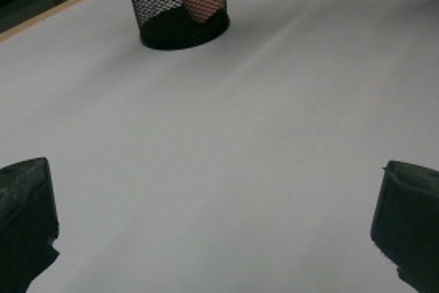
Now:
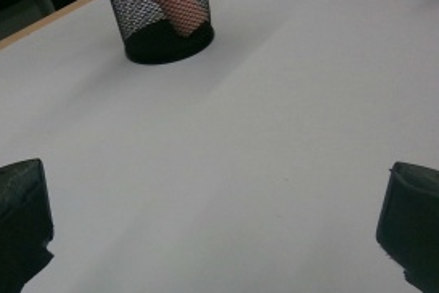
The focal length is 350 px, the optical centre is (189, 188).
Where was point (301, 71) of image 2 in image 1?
[317, 61]
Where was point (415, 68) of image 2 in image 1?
[434, 60]
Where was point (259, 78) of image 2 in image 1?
[274, 66]
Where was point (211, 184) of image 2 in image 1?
[222, 168]
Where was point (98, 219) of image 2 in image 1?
[108, 199]
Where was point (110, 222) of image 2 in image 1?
[120, 203]
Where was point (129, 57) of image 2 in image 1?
[144, 42]
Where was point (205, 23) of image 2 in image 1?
[220, 10]
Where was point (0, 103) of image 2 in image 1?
[14, 85]
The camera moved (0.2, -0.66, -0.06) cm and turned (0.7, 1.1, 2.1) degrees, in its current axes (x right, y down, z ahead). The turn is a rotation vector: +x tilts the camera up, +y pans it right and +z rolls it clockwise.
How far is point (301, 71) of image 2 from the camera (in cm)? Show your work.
In image 1: (317, 61)
Lens distortion: small
With the camera's turn undone = (317, 61) rotated by (-0.7, -1.1, -2.1) degrees = (304, 62)
Parallax in y = 62 - 71 = -9 px, too small to triangulate
Depth: about 25.2 cm
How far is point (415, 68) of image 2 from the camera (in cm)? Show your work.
In image 1: (434, 60)
Lens distortion: small
With the camera's turn undone = (434, 60) rotated by (-0.7, -1.1, -2.1) degrees = (418, 58)
Parallax in y = 58 - 68 = -10 px
Pixels from centre = 58 - 188 = -130 px
Depth = (focal length * move down - pixels from centre * move ahead) / parallax = (350 * (-0.66) - (-130) * (-0.06)) / (-10) = (-231 - 7.8) / (-10) = -238.8 / (-10) = 23.9 cm
